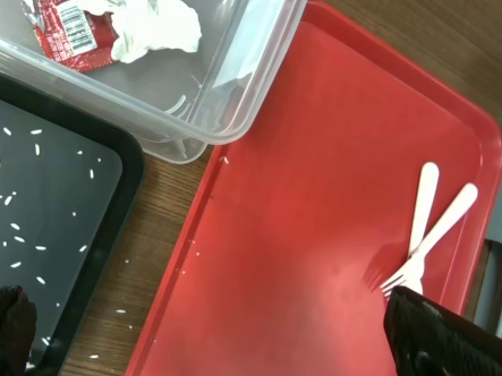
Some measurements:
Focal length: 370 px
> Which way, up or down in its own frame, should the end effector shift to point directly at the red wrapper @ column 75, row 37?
Up.
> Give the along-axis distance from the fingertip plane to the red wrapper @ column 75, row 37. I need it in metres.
Approximately 0.188 m.
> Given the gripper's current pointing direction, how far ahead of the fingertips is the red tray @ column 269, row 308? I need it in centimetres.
Approximately 15.5 cm.
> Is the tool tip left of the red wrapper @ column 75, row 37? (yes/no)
No.
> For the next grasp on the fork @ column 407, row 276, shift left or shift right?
Right.
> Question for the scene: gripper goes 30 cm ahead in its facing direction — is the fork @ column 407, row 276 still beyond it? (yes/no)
No.
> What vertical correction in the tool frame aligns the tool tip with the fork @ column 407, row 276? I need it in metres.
Down by 0.155 m.
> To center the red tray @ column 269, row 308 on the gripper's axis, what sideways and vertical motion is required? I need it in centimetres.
Right by 4.9 cm; down by 16.2 cm.
